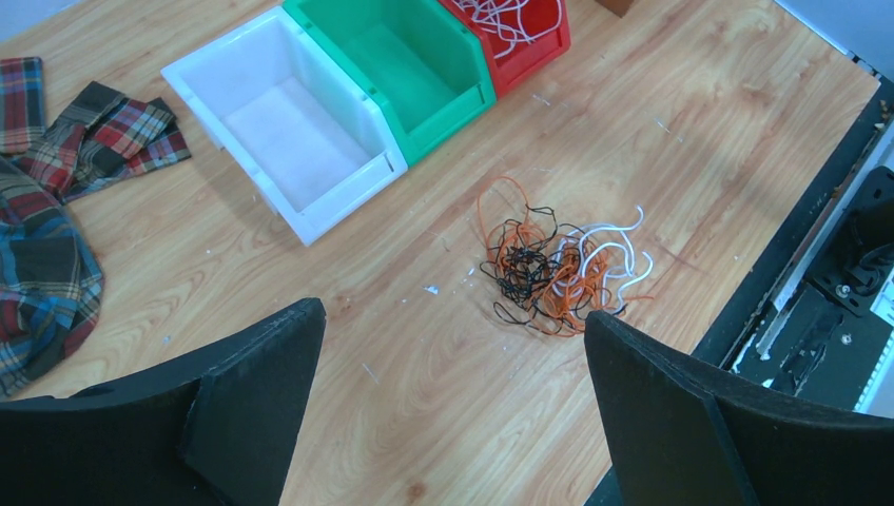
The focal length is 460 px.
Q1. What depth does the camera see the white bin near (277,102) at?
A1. 46.4 cm

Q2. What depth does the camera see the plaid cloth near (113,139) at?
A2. 41.6 cm

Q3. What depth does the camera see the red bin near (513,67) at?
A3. 46.8 cm

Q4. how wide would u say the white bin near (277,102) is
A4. 11.9 cm

